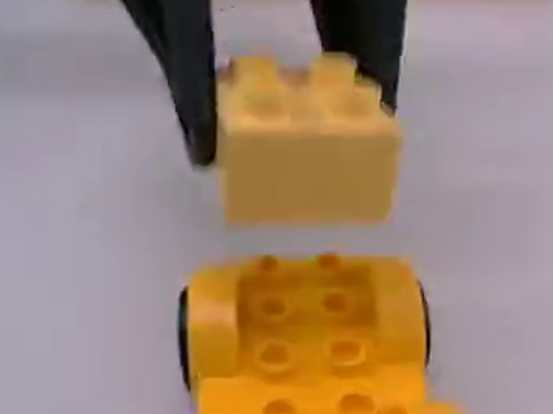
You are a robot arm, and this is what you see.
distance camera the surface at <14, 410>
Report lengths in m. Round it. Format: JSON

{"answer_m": 0.16}

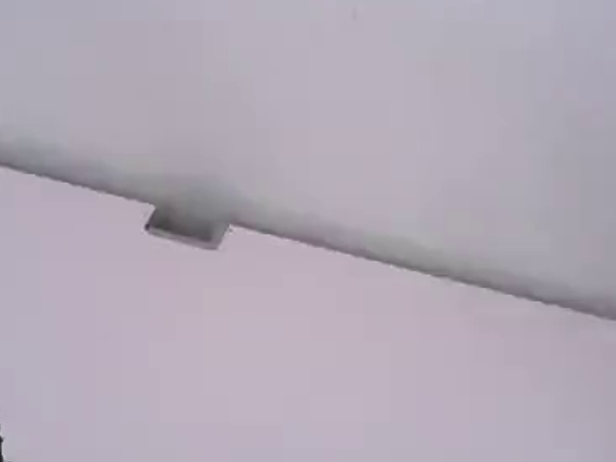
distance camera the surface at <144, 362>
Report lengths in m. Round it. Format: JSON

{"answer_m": 0.46}

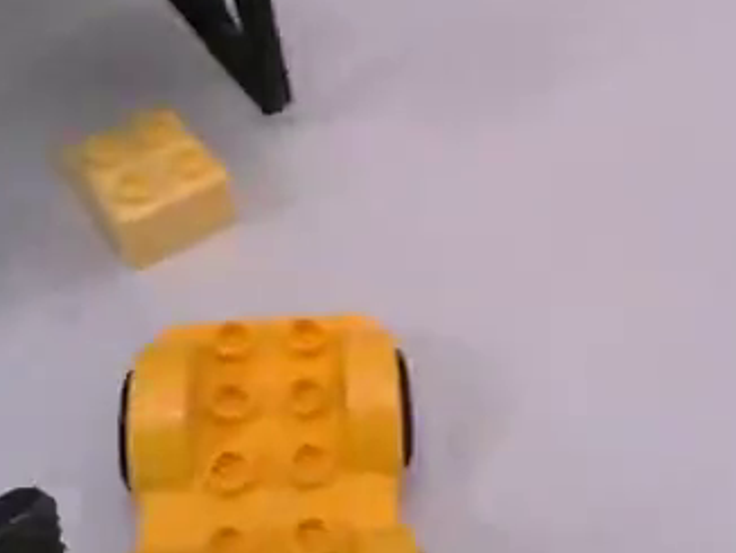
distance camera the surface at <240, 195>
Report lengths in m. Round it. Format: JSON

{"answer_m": 0.27}

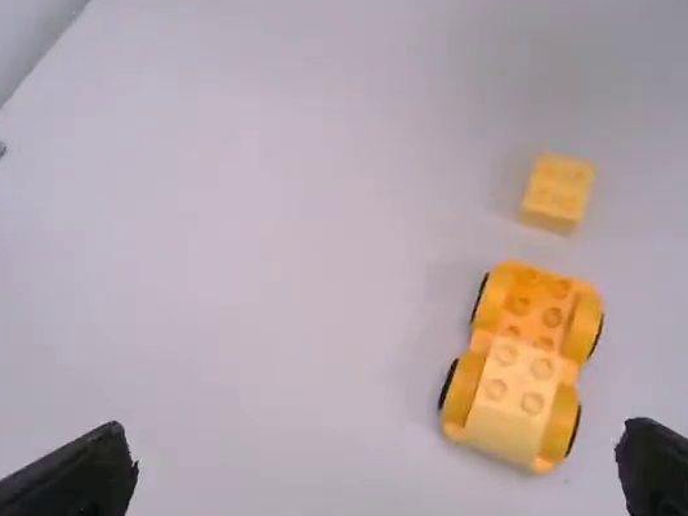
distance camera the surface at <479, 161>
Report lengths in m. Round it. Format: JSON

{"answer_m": 0.31}

